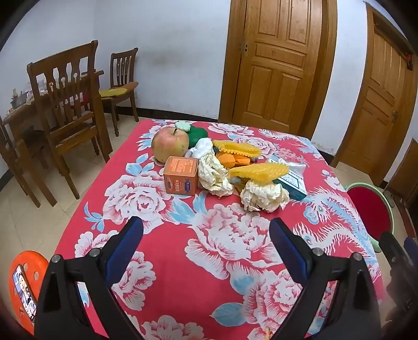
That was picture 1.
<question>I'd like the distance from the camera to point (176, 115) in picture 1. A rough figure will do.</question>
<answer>Around 68 inches.</answer>
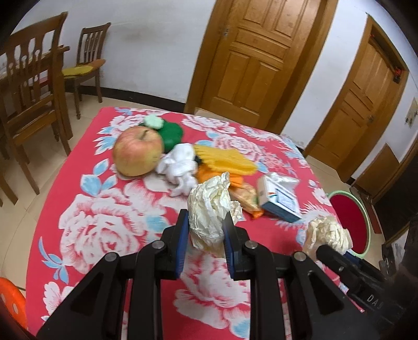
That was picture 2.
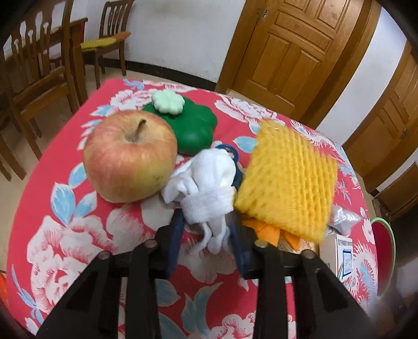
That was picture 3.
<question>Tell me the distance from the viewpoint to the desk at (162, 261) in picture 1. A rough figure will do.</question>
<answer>The camera is 7 inches from the desk at (162, 261) in picture 1.</answer>
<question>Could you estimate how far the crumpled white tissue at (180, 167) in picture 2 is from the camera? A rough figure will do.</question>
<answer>Close to 8 inches.</answer>
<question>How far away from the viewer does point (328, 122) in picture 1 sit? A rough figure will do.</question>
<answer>Estimated at 46 inches.</answer>
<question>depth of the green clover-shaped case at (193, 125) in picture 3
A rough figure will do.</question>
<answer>6 inches or so.</answer>
